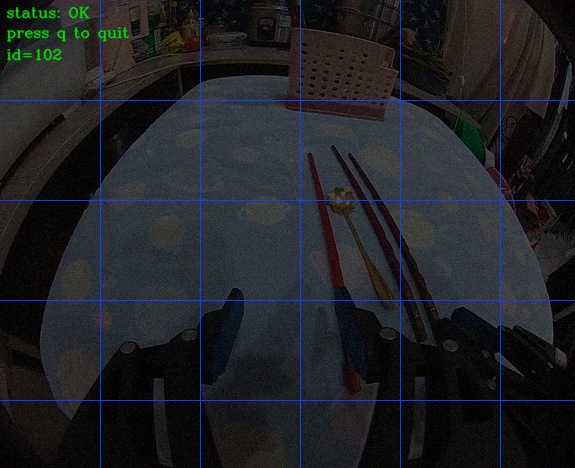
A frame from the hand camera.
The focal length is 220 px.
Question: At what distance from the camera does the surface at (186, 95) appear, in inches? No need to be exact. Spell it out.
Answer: Fifteen inches.

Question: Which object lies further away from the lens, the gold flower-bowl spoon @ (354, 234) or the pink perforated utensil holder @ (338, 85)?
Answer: The pink perforated utensil holder.

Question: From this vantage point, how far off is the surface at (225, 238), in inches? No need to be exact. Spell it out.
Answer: Seven inches.

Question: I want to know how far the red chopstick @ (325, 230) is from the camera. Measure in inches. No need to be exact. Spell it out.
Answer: Seven inches.

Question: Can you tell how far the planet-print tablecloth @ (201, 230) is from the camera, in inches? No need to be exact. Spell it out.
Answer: Seven inches.

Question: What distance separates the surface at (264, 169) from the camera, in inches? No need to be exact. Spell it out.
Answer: Nine inches.

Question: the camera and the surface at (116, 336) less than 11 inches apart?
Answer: Yep.

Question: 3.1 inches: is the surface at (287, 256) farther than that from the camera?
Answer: Yep.

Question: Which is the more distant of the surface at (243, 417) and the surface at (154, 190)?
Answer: The surface at (154, 190).

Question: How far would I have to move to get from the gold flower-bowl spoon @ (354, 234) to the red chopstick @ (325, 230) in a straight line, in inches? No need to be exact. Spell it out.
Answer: One inch.

